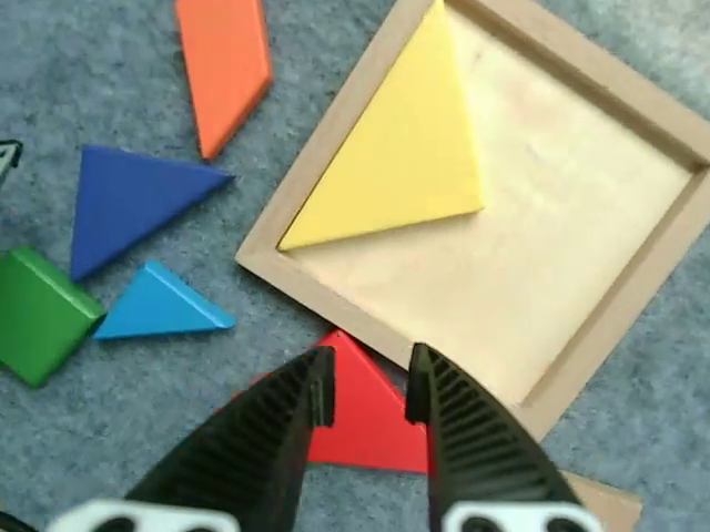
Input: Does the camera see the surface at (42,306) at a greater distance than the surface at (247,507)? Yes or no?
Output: Yes.
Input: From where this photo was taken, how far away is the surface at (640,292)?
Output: 6.4 inches.
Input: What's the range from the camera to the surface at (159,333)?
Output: 6.5 inches.
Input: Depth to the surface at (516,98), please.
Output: 6.4 inches.
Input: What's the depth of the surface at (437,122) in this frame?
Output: 6.1 inches.
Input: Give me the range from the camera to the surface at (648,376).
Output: 6.9 inches.
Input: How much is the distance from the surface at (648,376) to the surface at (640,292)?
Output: 1.3 inches.
